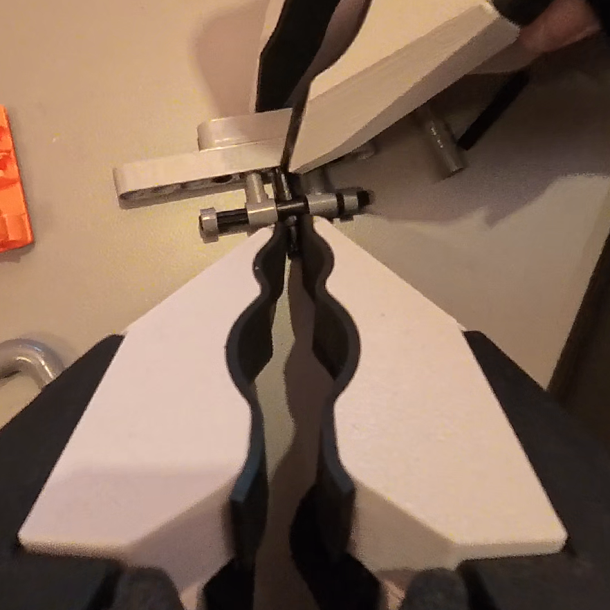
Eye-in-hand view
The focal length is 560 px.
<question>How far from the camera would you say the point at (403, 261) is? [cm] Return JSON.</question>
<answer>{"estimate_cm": 16}</answer>
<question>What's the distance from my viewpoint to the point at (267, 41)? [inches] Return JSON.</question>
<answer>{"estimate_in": 5}</answer>
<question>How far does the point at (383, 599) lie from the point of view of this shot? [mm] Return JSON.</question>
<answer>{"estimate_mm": 145}</answer>
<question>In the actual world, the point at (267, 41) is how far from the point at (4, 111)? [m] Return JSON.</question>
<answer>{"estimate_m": 0.07}</answer>
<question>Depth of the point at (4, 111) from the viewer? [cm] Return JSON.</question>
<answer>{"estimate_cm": 14}</answer>
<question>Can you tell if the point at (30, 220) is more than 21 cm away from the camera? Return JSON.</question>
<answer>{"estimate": false}</answer>
